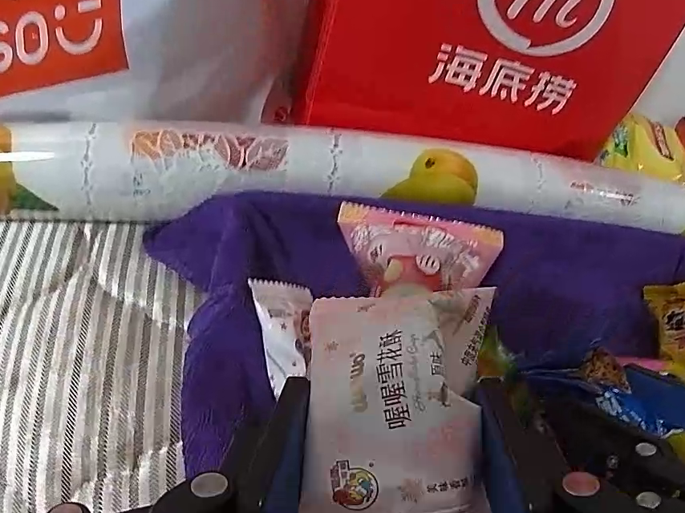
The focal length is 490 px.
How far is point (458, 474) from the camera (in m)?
0.105
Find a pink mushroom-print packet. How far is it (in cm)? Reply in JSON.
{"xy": [415, 253], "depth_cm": 21.0}
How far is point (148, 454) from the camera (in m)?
0.175
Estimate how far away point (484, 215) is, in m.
0.277
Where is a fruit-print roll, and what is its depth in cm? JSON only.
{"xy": [210, 169], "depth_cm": 22.0}
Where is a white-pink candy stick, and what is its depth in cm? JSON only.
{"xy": [278, 330], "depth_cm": 18.3}
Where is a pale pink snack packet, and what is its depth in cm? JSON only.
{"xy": [395, 422], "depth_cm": 10.3}
